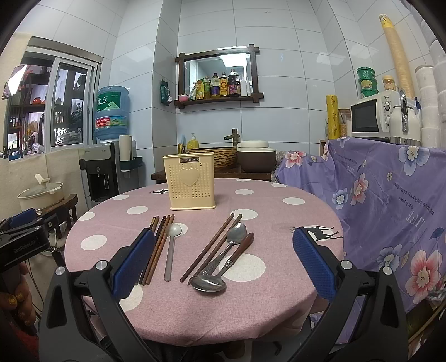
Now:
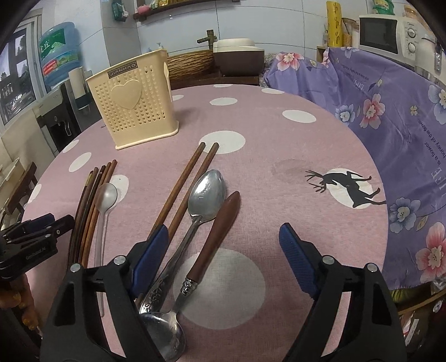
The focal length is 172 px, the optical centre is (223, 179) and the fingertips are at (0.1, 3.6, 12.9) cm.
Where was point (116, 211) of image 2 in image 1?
[181, 238]
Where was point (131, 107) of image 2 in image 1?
[190, 185]
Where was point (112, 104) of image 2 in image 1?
[178, 179]
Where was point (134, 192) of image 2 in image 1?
[192, 231]
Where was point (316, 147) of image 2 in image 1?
[300, 216]
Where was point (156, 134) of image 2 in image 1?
[202, 206]
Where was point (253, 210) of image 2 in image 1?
[260, 241]
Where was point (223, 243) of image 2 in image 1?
[245, 251]
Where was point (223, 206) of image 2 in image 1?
[245, 237]
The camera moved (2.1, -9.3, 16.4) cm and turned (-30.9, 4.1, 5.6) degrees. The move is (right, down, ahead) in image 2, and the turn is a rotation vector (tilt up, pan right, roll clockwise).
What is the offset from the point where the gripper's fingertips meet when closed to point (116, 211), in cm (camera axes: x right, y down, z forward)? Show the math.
Match in image 1: (181, 238)
Lens distortion: significant, but it mostly cancels in the depth
Corrected for the turn = (181, 238) rotated by (30.9, -4.1, -5.6) degrees = (171, 147)
Parallax in y = 147 − 211 = -64 px
Pixels from centre = 147 − 179 = -32 px
Depth = (focal length × move down − pixels from centre × move ahead) ÷ parallax = (172 × (-9.3) − (-32) × 16.4) ÷ (-64) = (-1599.6 − (-524.8)) ÷ (-64) = -1074.8 ÷ (-64) = 16.8 cm
Right of the camera ≈ -12.3 cm
Down from the camera ≈ 3.7 cm
From the fingertips = (right, down, depth) − fingertips = (-12.3, 3.7, 16.8) − (0.1, 3.6, 12.9) = (-12.4, 0.1, 3.9) cm
Would the fingertips close on that exact spot? no
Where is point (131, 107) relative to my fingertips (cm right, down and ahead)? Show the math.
Match in image 1: (190, 185)
Lens distortion: too large to triangulate
Estimated depth ≈ 24.0 cm
Right of the camera ≈ -15.4 cm
Down from the camera ≈ -12.1 cm
From the fingertips = (right, down, depth) − fingertips = (-15.4, -12.1, 24.0) − (0.1, 3.6, 12.9) = (-15.5, -15.7, 11.1) cm
Would the fingertips close on that exact spot? no
